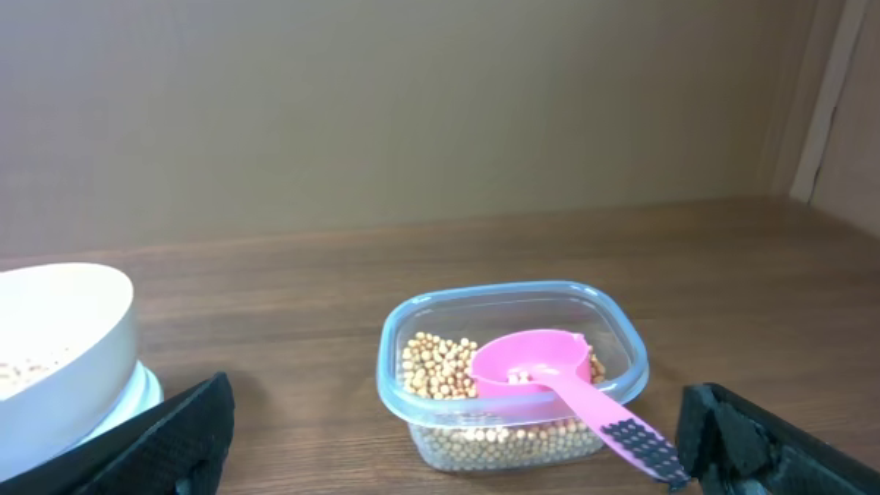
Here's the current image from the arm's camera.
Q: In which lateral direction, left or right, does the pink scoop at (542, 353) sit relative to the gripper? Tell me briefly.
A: Right, I think.
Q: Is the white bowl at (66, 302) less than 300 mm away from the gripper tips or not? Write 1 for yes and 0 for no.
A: 0
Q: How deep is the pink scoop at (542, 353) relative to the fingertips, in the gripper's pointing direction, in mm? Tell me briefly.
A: 183 mm or so.
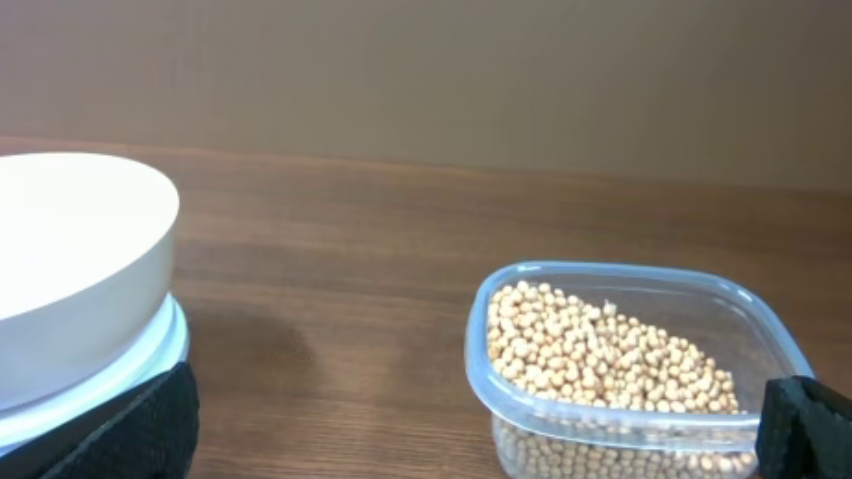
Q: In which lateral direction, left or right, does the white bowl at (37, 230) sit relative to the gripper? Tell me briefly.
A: Left, I think.
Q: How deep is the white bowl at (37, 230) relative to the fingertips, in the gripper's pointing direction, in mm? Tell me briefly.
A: 234 mm or so.
